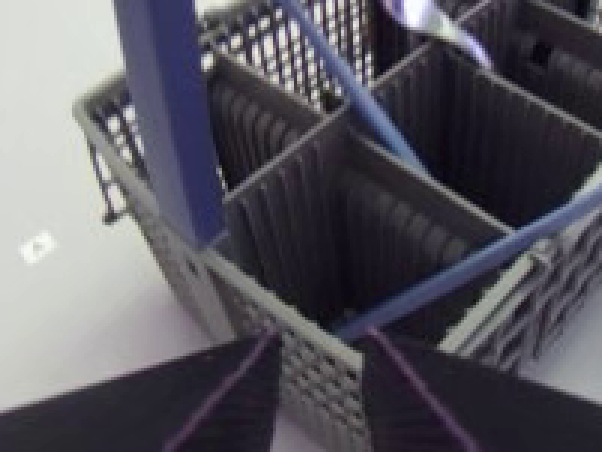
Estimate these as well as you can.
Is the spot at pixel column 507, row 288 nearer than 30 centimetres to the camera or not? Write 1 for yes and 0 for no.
1

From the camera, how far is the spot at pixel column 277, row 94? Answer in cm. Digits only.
22.7

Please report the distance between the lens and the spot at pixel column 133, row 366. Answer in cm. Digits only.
28.9

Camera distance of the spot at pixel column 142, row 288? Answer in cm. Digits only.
31.4

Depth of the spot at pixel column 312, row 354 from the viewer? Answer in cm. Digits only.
17.7

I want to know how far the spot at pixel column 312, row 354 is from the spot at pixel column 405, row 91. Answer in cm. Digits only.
9.6

